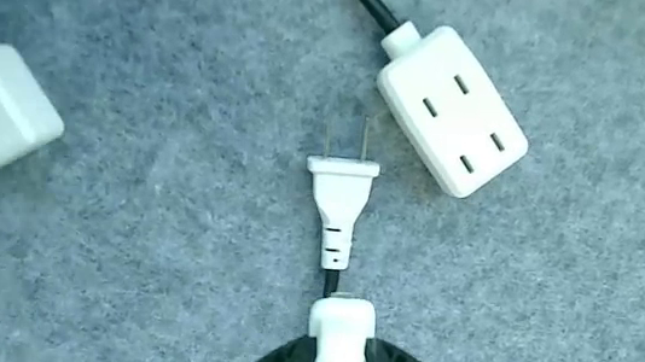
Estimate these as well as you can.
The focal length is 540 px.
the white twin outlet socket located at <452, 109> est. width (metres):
0.031
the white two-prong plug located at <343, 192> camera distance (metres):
0.185
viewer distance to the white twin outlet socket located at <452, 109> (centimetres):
17.3
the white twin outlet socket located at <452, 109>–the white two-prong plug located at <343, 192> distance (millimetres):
45
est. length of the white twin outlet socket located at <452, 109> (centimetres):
5.0
